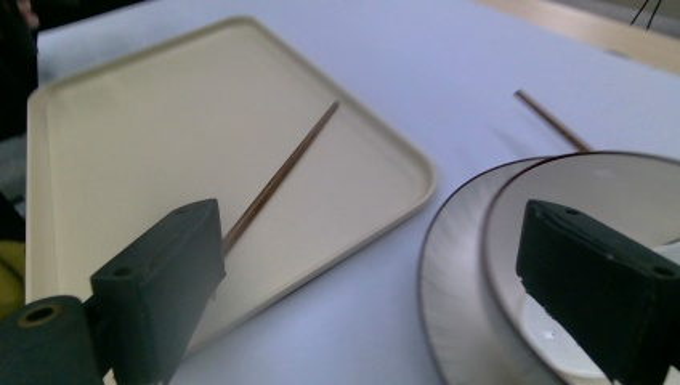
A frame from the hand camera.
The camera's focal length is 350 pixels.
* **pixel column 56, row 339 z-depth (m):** 0.048
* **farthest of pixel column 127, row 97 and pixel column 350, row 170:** pixel column 127, row 97
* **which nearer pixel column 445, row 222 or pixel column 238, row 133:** pixel column 445, row 222
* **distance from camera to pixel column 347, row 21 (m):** 0.424
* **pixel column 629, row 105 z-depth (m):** 0.269
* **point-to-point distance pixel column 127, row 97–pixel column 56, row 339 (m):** 0.397
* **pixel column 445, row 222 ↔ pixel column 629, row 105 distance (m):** 0.204
